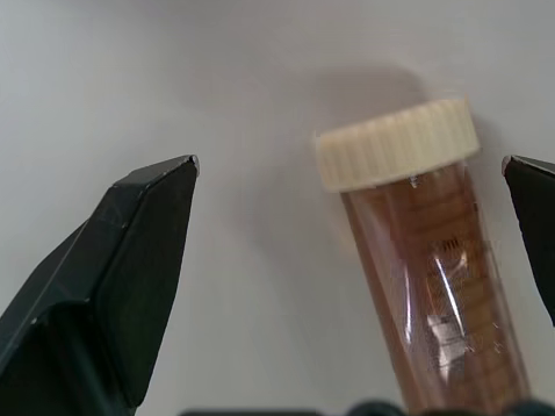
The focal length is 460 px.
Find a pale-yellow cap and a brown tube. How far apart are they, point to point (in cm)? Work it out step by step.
Pale-yellow cap: pixel (394, 146), depth: about 9.9 cm
Brown tube: pixel (425, 255), depth: about 10.3 cm
Offset across the image: about 2.5 cm
Depth offset = 10.3 - 9.9 = 0.4 cm
Straight-line distance = sqrt(offset across the image^2 + depth offset^2) = sqrt(2.5^2 + 0.4^2) = 2.5 cm
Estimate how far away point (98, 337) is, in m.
0.06
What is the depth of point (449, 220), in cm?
10.3
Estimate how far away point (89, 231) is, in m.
0.07
